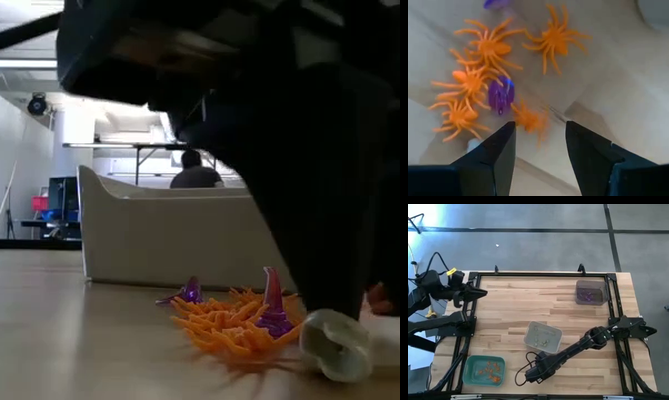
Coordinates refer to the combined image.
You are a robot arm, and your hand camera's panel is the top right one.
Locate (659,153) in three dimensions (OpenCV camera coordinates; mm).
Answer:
(94, 43, 143)

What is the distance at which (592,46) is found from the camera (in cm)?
9.9

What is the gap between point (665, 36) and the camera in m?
0.104

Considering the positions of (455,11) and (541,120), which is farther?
(541,120)

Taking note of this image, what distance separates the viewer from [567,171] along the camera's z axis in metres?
0.137

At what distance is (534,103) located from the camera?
0.355ft

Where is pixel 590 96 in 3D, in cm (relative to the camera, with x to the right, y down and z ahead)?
(3.2, -0.1, 11.2)

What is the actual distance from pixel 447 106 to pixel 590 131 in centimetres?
8.1

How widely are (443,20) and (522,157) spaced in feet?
0.318

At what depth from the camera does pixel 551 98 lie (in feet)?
0.357

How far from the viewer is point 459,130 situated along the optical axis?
106 mm

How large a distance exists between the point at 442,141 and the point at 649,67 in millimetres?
137

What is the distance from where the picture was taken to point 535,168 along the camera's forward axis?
131 millimetres

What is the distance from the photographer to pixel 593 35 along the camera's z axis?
0.097 m

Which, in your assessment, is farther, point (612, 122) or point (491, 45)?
point (612, 122)

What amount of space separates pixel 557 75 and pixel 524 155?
6.1 centimetres

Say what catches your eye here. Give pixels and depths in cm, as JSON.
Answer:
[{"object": "purple trinket", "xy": [499, 95], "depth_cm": 10.2}]
